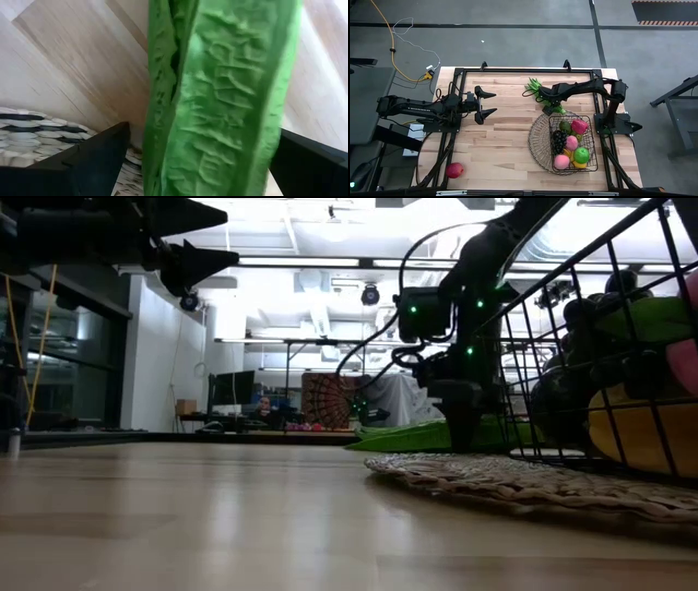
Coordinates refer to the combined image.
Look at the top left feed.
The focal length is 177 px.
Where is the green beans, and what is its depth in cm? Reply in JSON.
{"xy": [217, 109], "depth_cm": 6.7}
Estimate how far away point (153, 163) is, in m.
0.080
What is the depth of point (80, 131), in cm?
10.6
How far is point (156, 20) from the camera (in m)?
0.082
